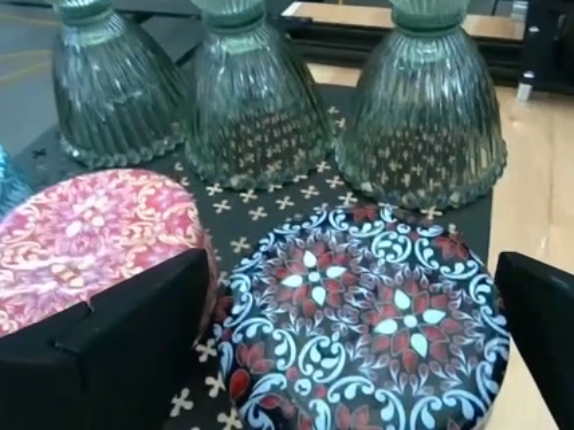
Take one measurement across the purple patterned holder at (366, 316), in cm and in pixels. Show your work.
Actual size ~ 6.0 cm
Edges: (225, 317), (504, 317)
Size in pixels = 504 - 225 = 279 px
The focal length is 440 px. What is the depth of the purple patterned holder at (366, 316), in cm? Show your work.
Depth = focal length * actual size / size in pixels = 440 * 6.0 / 279 = 9.5 cm
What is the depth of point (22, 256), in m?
0.113
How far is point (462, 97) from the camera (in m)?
0.149
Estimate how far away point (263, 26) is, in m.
0.167
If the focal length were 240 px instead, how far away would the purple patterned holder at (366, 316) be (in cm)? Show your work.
Depth = focal length * actual size / size in pixels = 240 * 6.0 / 279 = 5.2 cm
